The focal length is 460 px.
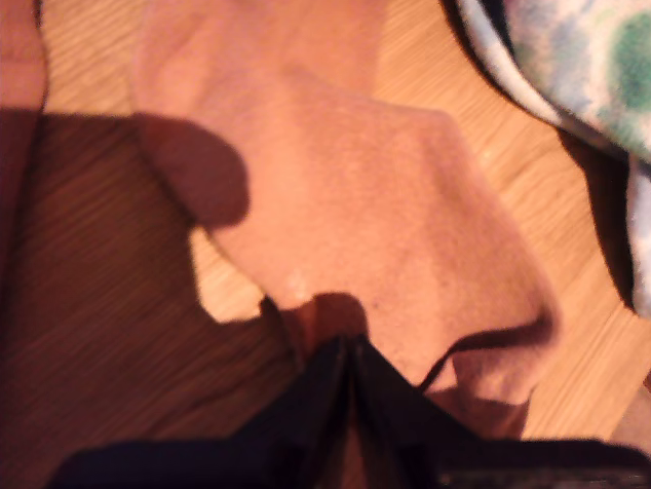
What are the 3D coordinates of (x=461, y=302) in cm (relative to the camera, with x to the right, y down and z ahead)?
(4.4, 1.9, 14.8)

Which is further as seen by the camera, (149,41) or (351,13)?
(351,13)

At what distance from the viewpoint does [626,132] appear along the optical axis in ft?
0.543

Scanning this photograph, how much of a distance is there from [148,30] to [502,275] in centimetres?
13.1

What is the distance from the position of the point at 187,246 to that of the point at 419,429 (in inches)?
3.05

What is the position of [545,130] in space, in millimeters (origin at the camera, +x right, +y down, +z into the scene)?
(87, -45, 184)

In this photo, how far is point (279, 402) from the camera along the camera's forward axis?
0.094 m

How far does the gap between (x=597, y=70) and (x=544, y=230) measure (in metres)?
0.058

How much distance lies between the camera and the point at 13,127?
0.378 ft

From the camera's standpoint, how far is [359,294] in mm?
138

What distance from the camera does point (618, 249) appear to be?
0.189m

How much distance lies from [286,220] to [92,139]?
5.4cm

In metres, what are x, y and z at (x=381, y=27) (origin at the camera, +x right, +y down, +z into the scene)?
(0.019, -0.075, 0.162)

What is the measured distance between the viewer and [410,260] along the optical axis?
0.145 meters

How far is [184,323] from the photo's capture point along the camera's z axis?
4.84 inches

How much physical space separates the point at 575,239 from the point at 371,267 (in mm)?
93

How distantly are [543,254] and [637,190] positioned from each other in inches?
1.65

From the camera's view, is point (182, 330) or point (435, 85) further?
point (435, 85)

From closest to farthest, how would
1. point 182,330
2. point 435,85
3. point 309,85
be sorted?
point 182,330, point 309,85, point 435,85

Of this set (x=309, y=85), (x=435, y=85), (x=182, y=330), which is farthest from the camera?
(x=435, y=85)

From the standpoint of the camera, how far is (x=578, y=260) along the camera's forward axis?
0.180m

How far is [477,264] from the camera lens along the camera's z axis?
0.152 metres
